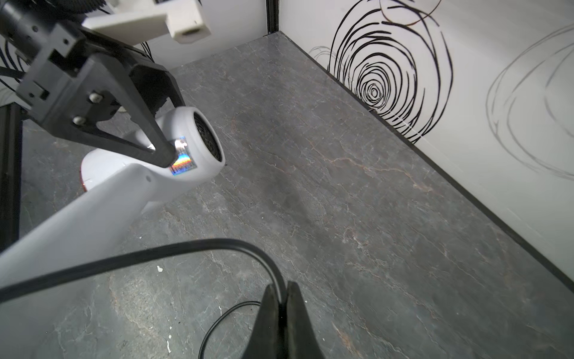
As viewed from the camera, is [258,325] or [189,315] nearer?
[258,325]

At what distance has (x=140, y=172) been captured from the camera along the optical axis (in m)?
0.166

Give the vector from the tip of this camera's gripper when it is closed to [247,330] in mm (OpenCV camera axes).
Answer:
(-47, 145, 182)

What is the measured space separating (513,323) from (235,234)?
1.379 feet

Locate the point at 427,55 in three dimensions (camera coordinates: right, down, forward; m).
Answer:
(0.267, -0.209, 0.367)

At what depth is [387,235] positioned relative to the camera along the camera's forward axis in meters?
0.340

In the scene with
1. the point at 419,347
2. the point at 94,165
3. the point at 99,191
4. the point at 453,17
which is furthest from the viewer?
the point at 453,17

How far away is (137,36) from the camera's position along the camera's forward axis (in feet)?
0.562

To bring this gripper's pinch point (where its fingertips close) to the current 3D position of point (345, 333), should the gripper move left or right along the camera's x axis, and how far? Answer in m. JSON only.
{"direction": "right", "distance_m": 0.088}

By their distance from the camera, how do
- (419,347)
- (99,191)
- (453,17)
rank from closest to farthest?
(99,191) < (419,347) < (453,17)

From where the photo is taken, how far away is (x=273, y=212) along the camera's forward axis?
360 millimetres

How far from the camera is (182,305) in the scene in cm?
29.2

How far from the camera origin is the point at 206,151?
18.5 centimetres

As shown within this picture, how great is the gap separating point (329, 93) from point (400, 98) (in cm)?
16.1

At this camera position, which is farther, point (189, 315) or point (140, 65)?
point (189, 315)

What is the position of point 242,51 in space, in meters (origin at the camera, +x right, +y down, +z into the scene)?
(-0.115, -0.354, 0.600)

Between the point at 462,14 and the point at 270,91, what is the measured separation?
37.2 cm

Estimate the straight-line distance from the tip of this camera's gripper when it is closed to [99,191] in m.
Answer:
0.129

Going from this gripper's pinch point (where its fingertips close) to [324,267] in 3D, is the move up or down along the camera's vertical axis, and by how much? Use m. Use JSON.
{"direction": "down", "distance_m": 0.080}

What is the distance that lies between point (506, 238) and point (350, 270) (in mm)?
274

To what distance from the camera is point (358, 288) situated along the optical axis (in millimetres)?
302

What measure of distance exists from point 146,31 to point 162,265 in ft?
0.967

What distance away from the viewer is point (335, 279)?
1.009 feet

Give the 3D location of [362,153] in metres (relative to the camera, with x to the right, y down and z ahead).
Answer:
(0.171, -0.049, 0.421)

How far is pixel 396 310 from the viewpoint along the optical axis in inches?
11.37

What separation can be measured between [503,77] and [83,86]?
1.632ft

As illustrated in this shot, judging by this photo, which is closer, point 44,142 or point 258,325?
point 258,325
